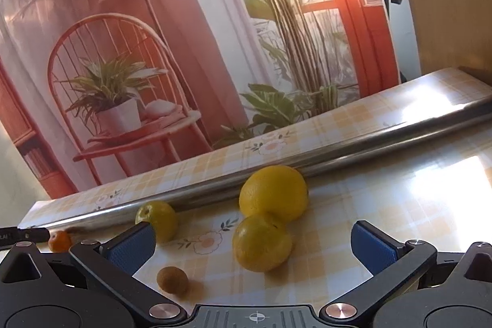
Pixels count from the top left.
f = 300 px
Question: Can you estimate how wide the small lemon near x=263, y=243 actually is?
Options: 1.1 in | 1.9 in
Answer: 1.9 in

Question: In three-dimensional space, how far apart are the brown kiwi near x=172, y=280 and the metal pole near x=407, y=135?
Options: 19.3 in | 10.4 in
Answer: 10.4 in

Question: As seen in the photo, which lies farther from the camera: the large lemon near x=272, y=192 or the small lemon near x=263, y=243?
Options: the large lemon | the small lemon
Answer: the large lemon

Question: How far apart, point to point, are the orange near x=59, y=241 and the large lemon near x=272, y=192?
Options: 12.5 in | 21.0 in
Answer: 12.5 in

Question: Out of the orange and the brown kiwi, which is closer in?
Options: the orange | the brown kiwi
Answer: the brown kiwi

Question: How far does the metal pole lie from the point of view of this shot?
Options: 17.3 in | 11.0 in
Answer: 11.0 in

